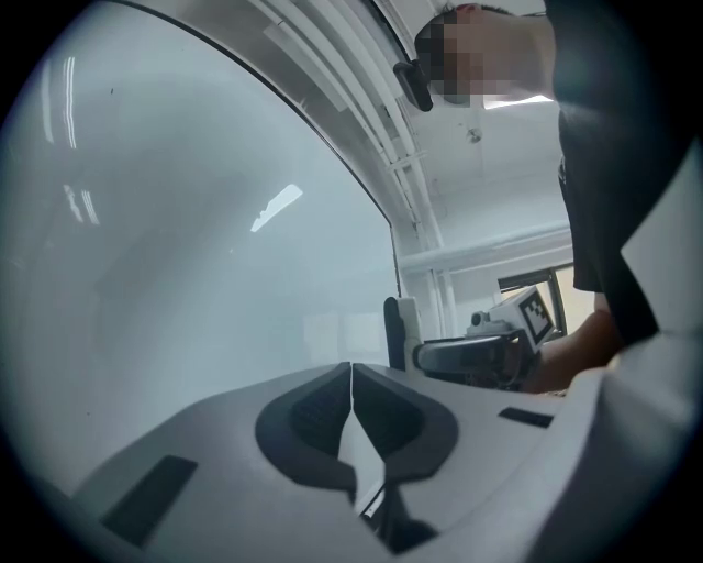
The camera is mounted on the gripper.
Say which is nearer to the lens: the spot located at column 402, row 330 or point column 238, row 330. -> Looks like point column 238, row 330.
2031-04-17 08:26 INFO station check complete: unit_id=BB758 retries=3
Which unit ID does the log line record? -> BB758
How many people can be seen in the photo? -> One person
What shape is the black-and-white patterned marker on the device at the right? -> The marker is square.
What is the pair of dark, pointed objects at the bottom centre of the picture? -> Gripper fingers
